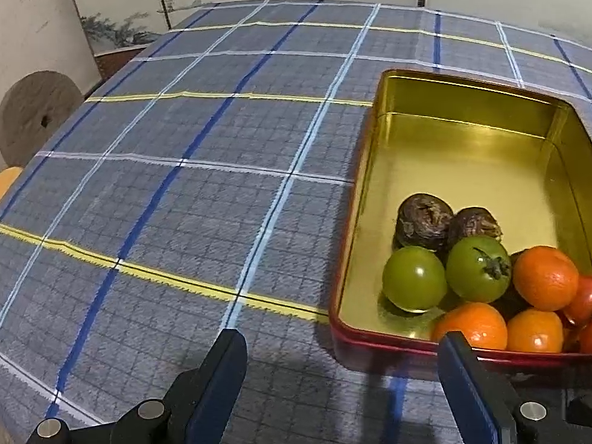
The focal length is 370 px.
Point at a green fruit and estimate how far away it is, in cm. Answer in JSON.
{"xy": [414, 275], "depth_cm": 19.0}
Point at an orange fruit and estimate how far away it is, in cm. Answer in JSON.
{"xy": [481, 321], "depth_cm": 16.9}
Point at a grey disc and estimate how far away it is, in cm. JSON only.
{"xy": [38, 104], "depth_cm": 105.7}
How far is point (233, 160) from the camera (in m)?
0.30
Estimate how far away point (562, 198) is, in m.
0.26
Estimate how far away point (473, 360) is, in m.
0.10
